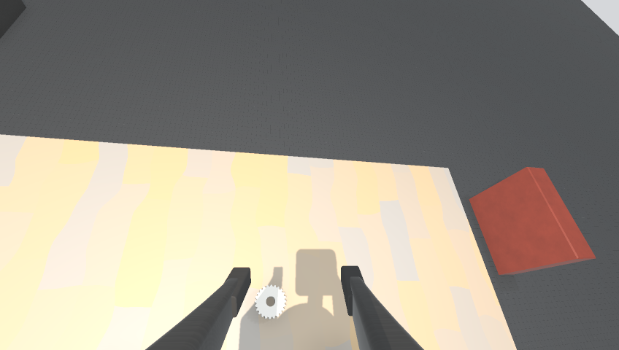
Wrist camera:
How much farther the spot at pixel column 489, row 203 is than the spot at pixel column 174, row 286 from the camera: 38.6 inches.
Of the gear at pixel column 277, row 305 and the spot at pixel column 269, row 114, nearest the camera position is the gear at pixel column 277, row 305.
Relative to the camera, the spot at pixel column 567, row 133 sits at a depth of 76.9 inches.
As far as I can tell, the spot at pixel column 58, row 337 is 10.4 inches from the camera.
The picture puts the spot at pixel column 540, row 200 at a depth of 41.9 inches.
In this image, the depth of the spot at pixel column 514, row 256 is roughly 45.4 inches.
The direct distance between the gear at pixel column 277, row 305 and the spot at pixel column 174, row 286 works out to 4.8 inches.
